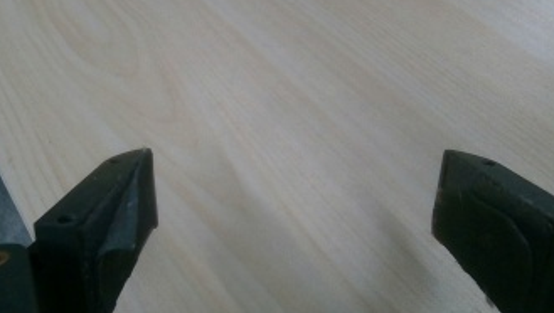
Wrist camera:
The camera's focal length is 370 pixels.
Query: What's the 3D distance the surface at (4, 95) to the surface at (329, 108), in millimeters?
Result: approximately 138 mm
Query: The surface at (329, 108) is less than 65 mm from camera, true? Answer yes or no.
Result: no
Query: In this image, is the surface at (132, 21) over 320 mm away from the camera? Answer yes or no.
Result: no
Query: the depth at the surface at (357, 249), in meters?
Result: approximately 0.122 m
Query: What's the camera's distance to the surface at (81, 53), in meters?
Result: approximately 0.158 m
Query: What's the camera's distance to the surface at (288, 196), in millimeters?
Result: approximately 129 mm
